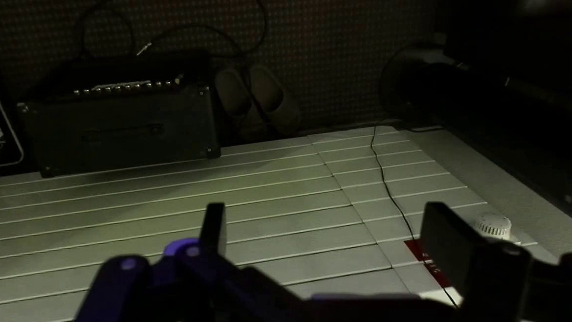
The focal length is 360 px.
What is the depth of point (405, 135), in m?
1.244
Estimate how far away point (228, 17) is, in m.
1.170
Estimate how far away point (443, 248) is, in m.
0.143
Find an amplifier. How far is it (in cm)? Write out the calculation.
Location: (115, 113)
Edges: (23, 123), (214, 101)
Span in pixels = √((214 - 23)² + (123 - 101)²) = 192 px
Physical span ≈ 47.2 cm
Distance = focal length · physical span / span in pixels = 360 · 47.2 / 192 = 88.5 cm
